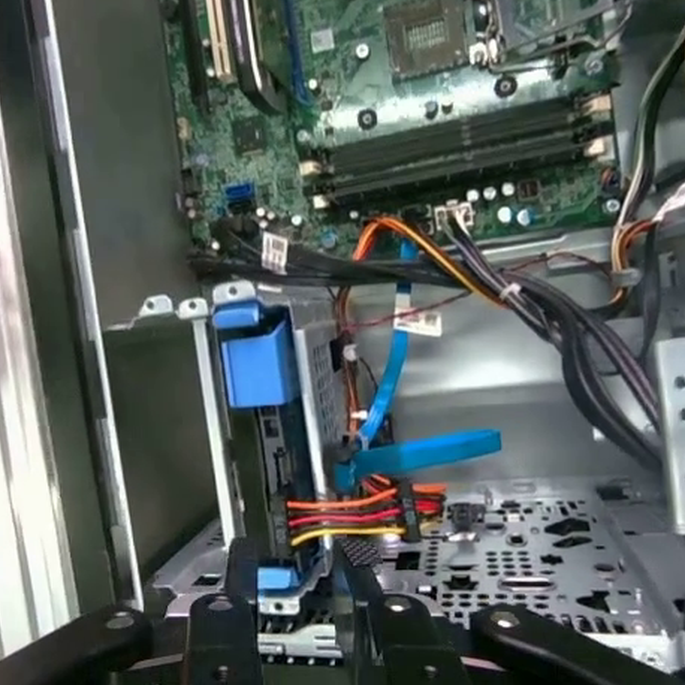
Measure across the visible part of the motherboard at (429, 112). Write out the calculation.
Real span ≈ 25.1 cm
Opposite edges: (177, 112), (612, 112)
Span in the image = 612 - 177 = 435 px
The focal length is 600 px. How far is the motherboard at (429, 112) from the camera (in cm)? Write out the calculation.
Distance = focal length × real span / span in the image = 600 × 25.1 / 435 = 34.6 cm
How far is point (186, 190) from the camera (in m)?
0.376
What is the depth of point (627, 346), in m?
0.256
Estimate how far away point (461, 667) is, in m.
0.091
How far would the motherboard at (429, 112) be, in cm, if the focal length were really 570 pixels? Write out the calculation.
Distance = focal length × real span / span in the image = 570 × 25.1 / 435 = 32.9 cm
